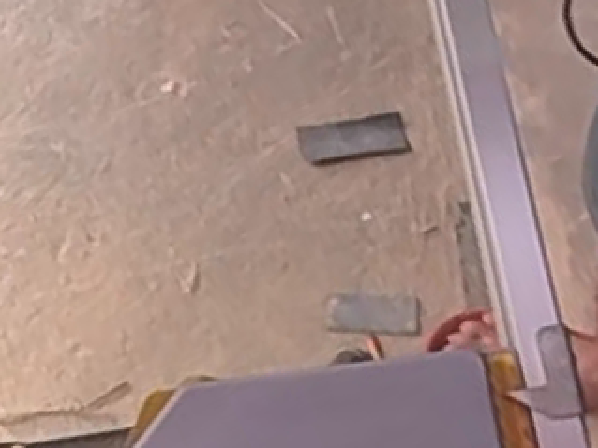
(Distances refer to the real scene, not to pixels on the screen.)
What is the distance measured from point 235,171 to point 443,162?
0.270m

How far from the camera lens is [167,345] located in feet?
4.580

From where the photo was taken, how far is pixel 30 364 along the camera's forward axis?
1.378m

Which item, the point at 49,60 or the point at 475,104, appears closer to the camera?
the point at 475,104

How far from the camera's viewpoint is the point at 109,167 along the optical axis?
57.22 inches

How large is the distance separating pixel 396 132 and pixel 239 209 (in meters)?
0.233

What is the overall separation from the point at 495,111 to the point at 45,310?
936 mm

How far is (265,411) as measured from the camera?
1.703 feet

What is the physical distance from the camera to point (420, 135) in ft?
4.864

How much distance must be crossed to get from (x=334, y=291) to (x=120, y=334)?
27.5 cm

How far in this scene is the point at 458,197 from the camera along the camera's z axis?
4.777 feet

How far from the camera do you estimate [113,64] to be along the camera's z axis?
1491 millimetres

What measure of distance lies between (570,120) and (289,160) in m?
0.367

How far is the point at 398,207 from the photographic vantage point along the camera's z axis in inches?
57.21

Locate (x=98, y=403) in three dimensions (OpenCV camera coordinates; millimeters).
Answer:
(-247, 221, 1363)

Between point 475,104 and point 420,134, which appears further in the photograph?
point 420,134

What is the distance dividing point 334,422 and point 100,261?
0.943 metres

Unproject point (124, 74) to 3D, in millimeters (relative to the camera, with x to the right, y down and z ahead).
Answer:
(-237, -204, 1489)

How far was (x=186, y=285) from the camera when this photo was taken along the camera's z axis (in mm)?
1421

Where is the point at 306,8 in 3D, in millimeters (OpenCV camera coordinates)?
(10, -294, 1510)
